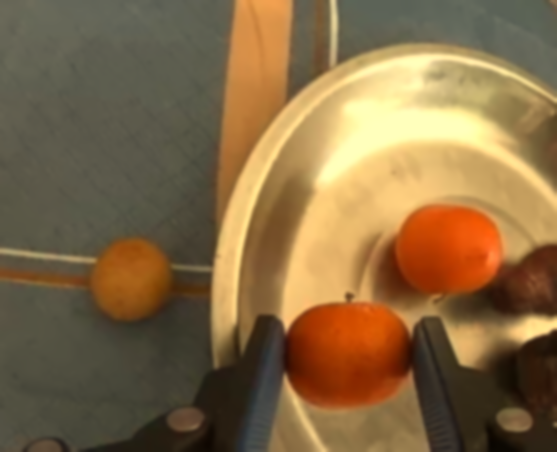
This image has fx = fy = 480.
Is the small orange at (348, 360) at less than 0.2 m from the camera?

Yes

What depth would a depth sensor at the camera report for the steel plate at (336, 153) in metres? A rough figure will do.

0.18 m

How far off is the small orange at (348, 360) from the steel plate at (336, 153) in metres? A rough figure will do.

0.10 m

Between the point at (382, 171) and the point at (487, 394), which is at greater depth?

The point at (382, 171)

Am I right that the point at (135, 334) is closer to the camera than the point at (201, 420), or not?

No

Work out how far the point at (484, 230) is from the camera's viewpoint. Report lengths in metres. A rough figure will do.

0.16 m

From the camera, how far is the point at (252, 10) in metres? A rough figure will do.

0.19 m

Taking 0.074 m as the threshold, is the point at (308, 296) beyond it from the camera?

Yes

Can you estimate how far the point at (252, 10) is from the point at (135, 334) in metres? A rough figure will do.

0.14 m

